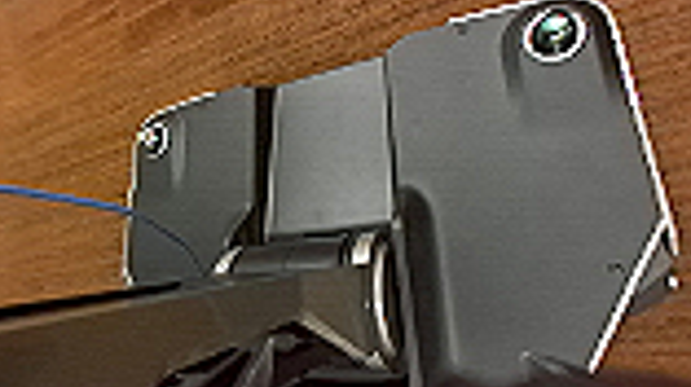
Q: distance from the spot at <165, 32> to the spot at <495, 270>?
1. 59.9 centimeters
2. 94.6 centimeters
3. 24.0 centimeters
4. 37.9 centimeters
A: 2.
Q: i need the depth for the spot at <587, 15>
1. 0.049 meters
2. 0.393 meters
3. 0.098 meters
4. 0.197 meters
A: 2.
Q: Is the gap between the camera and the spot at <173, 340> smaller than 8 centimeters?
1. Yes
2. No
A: 2.
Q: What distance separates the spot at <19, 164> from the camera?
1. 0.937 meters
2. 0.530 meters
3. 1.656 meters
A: 1.
